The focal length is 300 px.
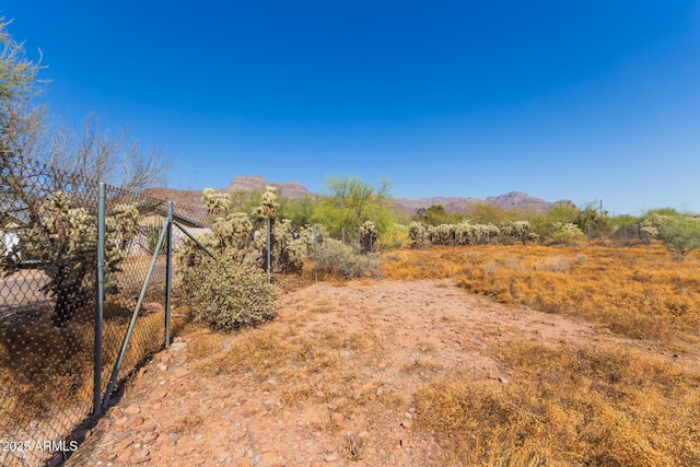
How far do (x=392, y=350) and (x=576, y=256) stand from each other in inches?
683

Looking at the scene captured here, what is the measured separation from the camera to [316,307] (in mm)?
6723

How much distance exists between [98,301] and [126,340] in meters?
0.74

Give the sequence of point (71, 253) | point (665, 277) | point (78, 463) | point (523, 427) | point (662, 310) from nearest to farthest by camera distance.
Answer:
1. point (78, 463)
2. point (523, 427)
3. point (71, 253)
4. point (662, 310)
5. point (665, 277)

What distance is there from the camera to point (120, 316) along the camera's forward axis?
509 centimetres

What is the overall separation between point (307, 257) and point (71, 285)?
1008cm

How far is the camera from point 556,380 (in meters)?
3.64

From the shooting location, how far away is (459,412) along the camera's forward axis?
2947 millimetres

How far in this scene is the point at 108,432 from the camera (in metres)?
2.64

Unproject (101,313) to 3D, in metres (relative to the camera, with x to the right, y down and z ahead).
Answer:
(-2.24, 0.72, 2.70)

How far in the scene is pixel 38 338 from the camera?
157 inches

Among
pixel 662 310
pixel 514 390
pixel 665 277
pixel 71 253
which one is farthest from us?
pixel 665 277

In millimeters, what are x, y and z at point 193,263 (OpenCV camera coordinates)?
(-3793, 714, 7234)

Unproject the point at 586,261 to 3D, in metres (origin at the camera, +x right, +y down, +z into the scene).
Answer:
(10.61, 1.27, 13.41)

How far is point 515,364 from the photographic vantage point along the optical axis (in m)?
4.09

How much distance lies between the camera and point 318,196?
66.1 ft

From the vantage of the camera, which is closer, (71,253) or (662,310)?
(71,253)

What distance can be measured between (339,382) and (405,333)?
208cm

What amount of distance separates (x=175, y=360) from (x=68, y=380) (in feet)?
3.69

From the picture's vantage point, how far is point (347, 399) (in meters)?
3.23

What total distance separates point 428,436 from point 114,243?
5622mm

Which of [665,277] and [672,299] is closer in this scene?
[672,299]

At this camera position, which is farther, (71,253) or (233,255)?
(233,255)
